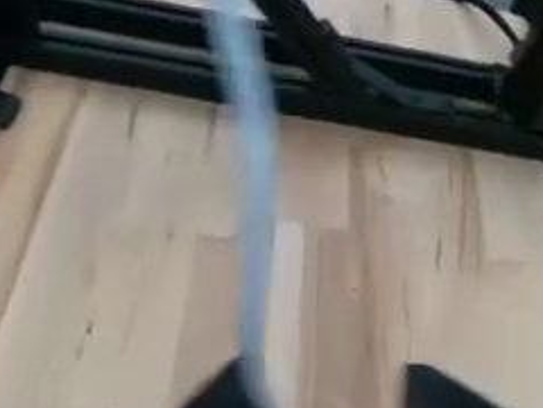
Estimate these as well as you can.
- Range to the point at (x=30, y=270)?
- Roughly 37.9 cm
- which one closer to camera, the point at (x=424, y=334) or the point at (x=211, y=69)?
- The point at (x=424, y=334)
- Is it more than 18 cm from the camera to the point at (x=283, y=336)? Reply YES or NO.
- YES
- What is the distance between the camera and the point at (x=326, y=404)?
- Roughly 35.5 cm
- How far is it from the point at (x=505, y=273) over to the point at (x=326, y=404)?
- Roughly 14.8 cm
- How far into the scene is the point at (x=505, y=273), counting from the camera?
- Roughly 43.4 cm
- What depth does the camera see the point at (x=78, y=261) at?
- Roughly 38.9 cm
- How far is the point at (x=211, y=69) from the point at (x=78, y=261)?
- Roughly 17.1 cm
